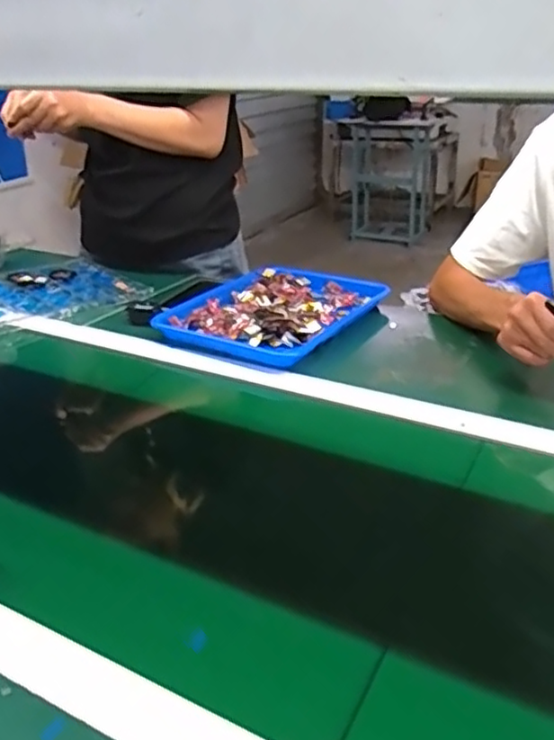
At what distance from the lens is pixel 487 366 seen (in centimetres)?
84.3

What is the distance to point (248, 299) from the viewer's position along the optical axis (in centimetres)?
98.7

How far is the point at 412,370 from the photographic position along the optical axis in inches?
32.30

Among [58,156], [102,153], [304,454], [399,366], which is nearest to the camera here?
[399,366]

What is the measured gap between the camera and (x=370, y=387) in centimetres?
78.3

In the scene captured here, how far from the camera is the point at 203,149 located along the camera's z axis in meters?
1.09

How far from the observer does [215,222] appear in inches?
44.65

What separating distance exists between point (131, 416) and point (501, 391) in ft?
2.36

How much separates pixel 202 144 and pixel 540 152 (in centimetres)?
52.8

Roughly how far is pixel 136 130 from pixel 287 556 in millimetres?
890

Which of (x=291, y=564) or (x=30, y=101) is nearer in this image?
(x=30, y=101)

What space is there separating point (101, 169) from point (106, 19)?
975 millimetres

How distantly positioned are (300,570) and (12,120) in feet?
3.27

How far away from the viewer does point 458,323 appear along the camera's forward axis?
93.6cm

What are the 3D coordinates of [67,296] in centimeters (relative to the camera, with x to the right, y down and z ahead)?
(-34.1, -11.9, 105.5)

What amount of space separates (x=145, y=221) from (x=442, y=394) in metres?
0.64

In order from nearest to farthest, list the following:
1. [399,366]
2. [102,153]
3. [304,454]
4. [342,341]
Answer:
[399,366]
[342,341]
[102,153]
[304,454]

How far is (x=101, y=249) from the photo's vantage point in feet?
4.05

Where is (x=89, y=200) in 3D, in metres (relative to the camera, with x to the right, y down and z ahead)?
(-0.352, -0.317, 1.217)

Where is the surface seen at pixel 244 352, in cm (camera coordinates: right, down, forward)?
(-4.3, -2.3, 84.3)

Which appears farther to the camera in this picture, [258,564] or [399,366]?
[258,564]

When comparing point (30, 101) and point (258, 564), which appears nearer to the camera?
point (30, 101)

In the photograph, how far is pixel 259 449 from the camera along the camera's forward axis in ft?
4.50
